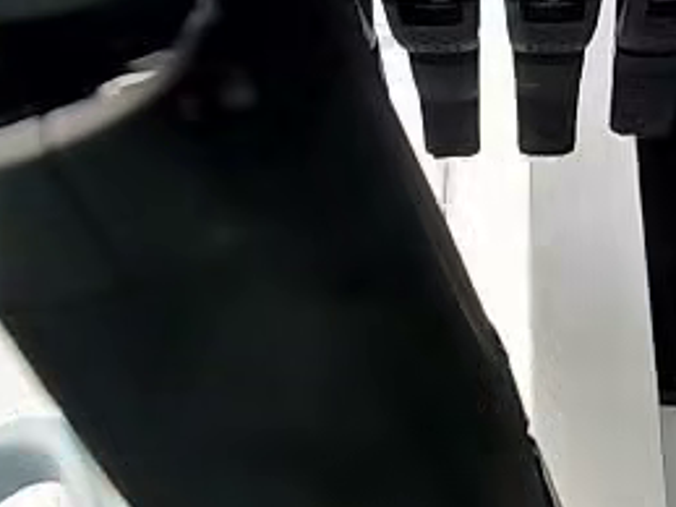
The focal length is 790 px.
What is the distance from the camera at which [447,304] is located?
62 millimetres

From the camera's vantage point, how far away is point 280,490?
64 mm

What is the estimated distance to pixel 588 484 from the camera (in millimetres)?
205

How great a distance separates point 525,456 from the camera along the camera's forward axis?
0.246 ft

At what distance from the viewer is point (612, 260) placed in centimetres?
23.2

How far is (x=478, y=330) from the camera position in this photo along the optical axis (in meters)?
0.069

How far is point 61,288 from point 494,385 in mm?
36

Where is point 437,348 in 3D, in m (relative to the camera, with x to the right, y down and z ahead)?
(0.008, 0.007, 0.062)

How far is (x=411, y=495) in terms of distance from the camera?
0.066 m

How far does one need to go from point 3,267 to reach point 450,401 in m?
0.033

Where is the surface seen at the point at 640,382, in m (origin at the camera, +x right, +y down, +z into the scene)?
(0.086, 0.037, 0.215)

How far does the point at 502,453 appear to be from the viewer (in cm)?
6.9

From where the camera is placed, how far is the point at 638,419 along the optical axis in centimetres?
21.1

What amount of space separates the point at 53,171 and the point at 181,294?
0.036ft

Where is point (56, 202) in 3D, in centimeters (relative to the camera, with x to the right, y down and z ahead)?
(-1.7, -0.3, 5.1)

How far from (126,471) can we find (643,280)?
197 mm
